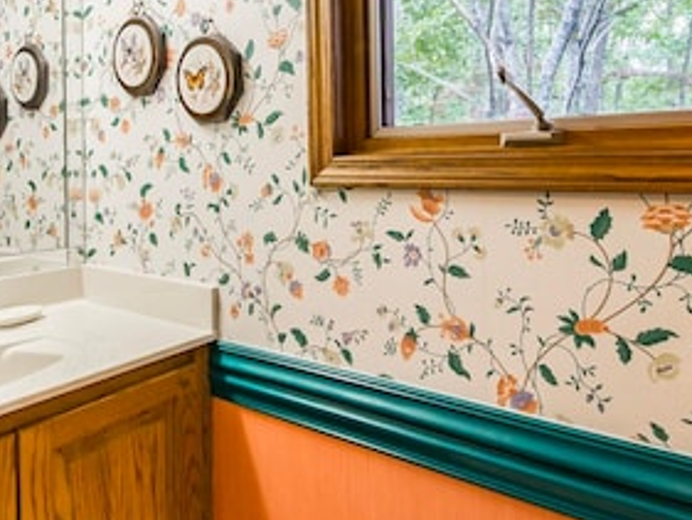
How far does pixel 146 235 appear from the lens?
141cm

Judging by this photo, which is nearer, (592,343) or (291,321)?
(592,343)

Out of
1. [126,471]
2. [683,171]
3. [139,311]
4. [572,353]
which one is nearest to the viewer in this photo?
[683,171]

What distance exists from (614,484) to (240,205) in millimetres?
815

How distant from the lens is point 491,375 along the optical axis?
3.22 feet

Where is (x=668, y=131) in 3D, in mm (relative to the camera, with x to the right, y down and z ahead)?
(450, -185, 799)

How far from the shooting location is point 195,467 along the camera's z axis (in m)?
1.32

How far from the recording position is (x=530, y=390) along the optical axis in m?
0.95

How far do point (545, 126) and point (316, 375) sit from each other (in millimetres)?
625

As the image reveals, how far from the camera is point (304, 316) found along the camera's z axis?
1176mm

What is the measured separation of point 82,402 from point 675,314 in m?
0.96

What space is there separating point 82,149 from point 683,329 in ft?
4.60

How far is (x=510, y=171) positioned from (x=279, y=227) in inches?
19.2

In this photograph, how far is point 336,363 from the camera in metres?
1.15

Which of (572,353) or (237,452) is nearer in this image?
(572,353)

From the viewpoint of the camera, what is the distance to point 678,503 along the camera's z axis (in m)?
0.85

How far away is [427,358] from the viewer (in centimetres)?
104

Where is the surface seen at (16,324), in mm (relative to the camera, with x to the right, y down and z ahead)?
(-752, 132, 1353)

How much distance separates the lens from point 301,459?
1218mm

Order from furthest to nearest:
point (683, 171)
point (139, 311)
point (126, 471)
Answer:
point (139, 311)
point (126, 471)
point (683, 171)

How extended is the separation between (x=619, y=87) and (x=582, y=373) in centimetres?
43

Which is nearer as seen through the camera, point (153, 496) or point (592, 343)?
point (592, 343)

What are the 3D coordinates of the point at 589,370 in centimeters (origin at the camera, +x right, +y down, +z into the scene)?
(35, 15, 89)
